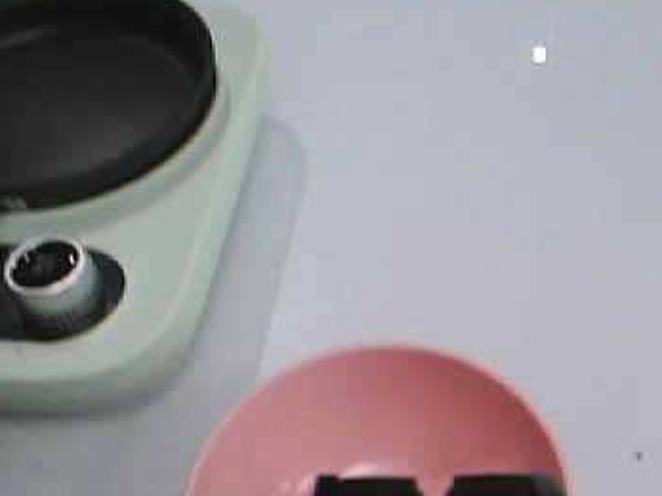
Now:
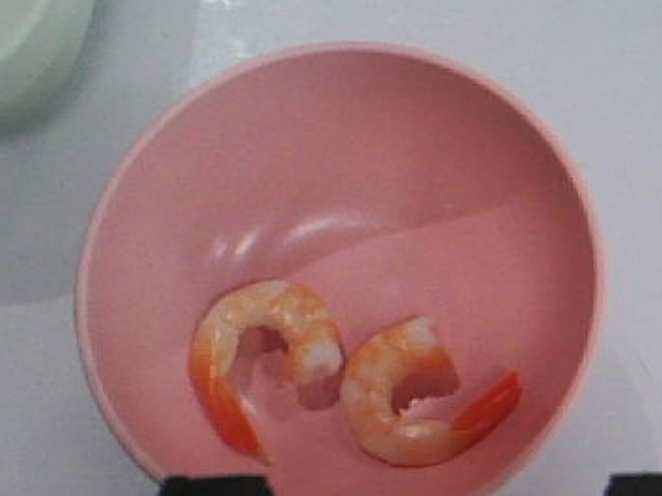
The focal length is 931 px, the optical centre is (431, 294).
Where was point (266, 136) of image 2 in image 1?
[321, 408]
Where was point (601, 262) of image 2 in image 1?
[566, 495]
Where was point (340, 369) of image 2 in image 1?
out of view
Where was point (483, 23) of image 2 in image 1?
[481, 334]
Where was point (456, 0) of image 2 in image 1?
[461, 318]
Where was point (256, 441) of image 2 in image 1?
out of view
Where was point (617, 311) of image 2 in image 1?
out of view
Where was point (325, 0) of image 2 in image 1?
[364, 317]
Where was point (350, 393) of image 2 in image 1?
out of view
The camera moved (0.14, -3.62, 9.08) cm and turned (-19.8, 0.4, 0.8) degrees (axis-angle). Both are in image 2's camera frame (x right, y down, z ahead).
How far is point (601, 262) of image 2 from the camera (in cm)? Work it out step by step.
Same point in image 1: (566, 495)
Lens distortion: small
With the camera's turn undone = (566, 495) rotated by (19.8, -0.4, -0.8) degrees = (558, 168)
Disparity in y = 168 - 262 = -94 px
Pixels from centre = 168 - 294 = -126 px
Depth = (focal length * move down - pixels from centre * move ahead) / disparity = (931 * (-3.62) - (-126) * 9.08) / (-94) = (-3370.22 - (-1144.08)) / (-94) = -2226.14 / (-94) = 23.7 cm
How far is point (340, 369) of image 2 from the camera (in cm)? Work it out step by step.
Same point in image 1: out of view, so can't triangulate
Depth by eye ~ 27.5 cm
